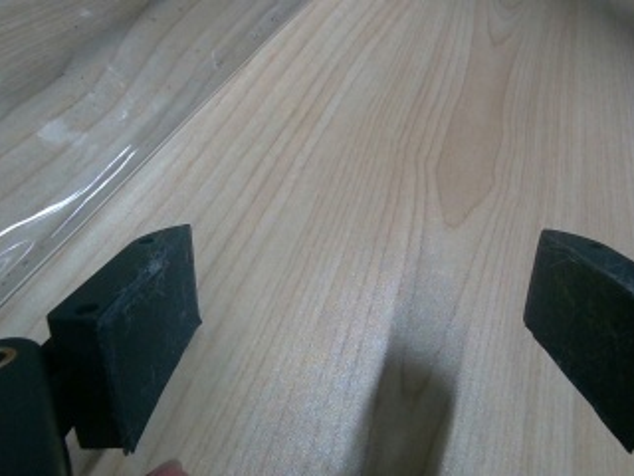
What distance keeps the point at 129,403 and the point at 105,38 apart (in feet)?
0.42

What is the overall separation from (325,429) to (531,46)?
0.722 feet

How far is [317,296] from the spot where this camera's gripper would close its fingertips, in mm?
14

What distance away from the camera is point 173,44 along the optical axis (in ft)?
0.49

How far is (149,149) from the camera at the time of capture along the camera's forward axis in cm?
12.5

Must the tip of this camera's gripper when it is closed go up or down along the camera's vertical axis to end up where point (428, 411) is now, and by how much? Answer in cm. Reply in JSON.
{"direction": "down", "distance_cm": 3.6}

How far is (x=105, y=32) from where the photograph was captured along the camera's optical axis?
144mm

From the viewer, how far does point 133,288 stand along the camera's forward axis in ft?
0.22

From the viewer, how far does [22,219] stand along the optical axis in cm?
10.4

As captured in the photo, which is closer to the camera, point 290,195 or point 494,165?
point 290,195

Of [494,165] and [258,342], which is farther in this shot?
[494,165]

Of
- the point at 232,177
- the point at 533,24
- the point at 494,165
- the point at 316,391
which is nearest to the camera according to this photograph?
the point at 316,391

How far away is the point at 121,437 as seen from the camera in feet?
0.21

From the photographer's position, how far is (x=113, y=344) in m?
0.06

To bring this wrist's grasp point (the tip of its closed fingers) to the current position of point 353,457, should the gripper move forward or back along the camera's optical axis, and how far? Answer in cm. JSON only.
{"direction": "back", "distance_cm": 1.7}

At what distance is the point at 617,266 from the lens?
2.92 inches

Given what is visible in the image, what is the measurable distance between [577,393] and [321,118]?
11.7cm

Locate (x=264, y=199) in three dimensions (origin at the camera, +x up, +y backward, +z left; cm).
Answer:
(1.1, -12.6, 1.5)

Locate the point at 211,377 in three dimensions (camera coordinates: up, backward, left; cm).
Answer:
(-3.2, -9.7, 2.4)

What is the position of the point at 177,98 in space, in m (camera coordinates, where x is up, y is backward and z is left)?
(0.045, -0.138, 0.045)

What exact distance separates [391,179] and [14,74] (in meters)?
0.12

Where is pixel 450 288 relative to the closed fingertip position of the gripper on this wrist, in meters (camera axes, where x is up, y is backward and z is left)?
(-0.008, -0.014, -0.029)

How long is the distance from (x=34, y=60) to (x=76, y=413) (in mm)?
116

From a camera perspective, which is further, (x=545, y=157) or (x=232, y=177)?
(x=545, y=157)

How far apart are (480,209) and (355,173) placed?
46 millimetres

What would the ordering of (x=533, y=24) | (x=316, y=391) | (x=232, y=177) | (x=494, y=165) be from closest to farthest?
(x=316, y=391), (x=232, y=177), (x=494, y=165), (x=533, y=24)

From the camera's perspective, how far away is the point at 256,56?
0.16m
